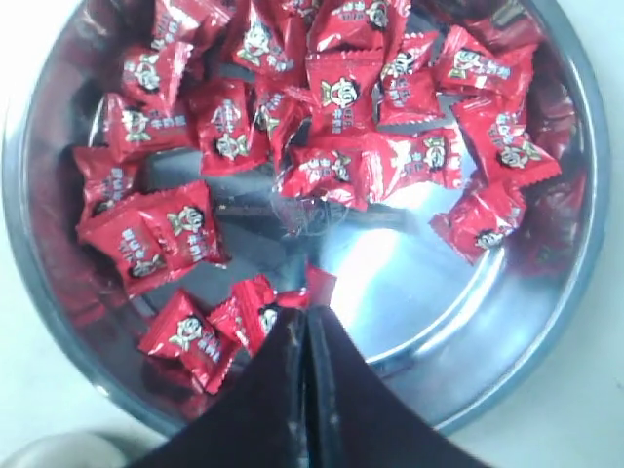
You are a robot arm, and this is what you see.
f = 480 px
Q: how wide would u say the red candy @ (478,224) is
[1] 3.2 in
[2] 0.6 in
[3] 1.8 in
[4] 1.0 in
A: 4
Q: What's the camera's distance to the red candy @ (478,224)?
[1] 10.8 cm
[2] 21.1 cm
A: 2
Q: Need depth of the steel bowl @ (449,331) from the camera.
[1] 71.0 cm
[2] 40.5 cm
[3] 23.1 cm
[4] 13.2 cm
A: 3
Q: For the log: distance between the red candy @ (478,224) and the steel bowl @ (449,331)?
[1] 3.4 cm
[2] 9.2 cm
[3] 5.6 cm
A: 3
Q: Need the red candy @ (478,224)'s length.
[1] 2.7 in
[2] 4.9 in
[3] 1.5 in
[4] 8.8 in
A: 3
